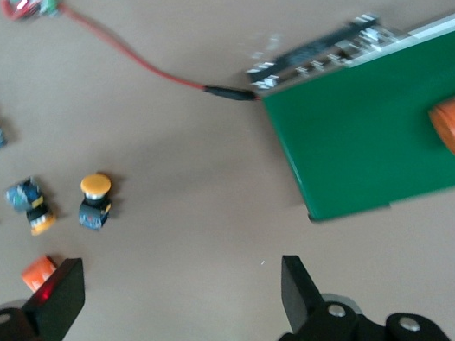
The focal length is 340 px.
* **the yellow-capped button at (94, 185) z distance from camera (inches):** 18
